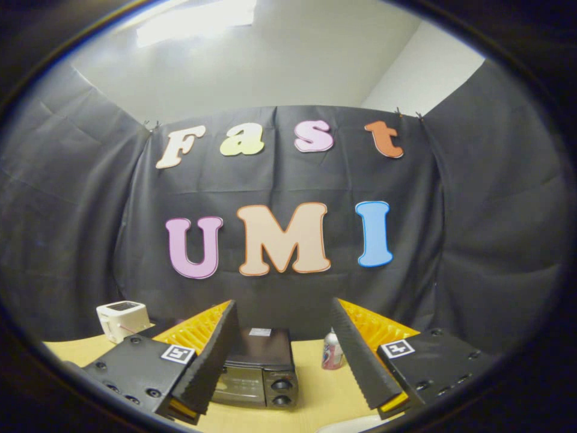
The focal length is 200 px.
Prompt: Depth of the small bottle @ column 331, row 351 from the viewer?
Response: The camera sees the small bottle @ column 331, row 351 at a depth of 37.8 cm.

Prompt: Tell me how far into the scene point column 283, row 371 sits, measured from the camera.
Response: From the viewpoint of this photo, point column 283, row 371 is 20.6 cm away.

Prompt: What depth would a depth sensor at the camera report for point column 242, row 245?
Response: The photo places point column 242, row 245 at a depth of 71.6 cm.

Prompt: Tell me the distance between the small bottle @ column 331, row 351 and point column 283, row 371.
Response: Measured in 3D, the distance from the small bottle @ column 331, row 351 to point column 283, row 371 is 24.4 cm.

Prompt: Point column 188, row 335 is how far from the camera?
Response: In camera coordinates, point column 188, row 335 has a depth of 7.8 cm.

